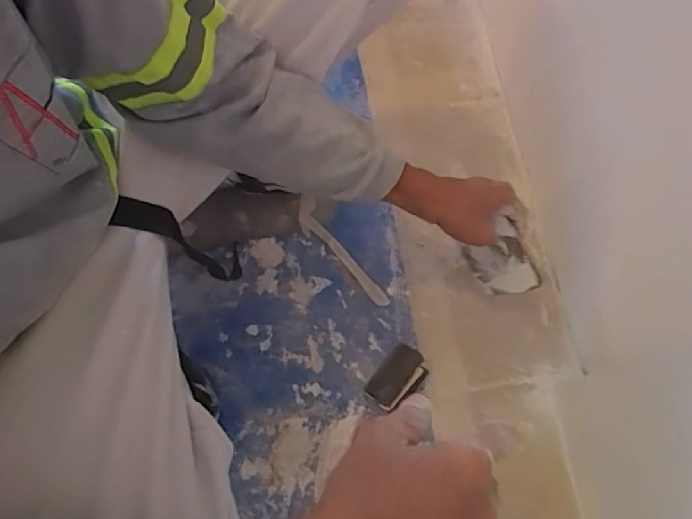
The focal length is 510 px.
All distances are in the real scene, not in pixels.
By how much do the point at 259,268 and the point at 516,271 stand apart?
335 millimetres

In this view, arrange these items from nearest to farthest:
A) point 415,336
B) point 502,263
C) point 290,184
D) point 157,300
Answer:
point 157,300 < point 290,184 < point 502,263 < point 415,336

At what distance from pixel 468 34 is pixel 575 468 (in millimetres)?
647

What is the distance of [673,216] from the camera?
595mm

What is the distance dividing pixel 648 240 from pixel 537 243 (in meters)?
0.13

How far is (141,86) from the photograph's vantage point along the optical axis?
352 millimetres

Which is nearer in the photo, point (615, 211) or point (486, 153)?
point (615, 211)

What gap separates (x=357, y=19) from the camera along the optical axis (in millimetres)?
420

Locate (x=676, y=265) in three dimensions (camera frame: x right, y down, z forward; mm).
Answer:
(389, 7, 601)

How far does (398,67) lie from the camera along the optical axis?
80.2 centimetres

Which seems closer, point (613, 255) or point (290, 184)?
point (290, 184)

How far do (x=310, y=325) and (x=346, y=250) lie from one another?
0.373 ft

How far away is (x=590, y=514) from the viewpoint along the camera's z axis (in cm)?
60.0

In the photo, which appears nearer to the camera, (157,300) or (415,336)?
(157,300)

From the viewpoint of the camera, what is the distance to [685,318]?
0.60 meters

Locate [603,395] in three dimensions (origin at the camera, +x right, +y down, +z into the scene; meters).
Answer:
(0.315, 0.166, 0.623)

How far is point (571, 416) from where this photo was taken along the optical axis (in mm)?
628

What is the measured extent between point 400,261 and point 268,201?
0.682ft

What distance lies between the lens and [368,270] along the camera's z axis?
690mm

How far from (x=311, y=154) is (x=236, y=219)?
0.30 m

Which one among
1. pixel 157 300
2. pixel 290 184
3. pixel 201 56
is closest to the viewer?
pixel 201 56

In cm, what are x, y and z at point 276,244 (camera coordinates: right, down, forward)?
(-9.7, -2.1, 71.3)

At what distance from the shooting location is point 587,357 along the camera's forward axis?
635 millimetres
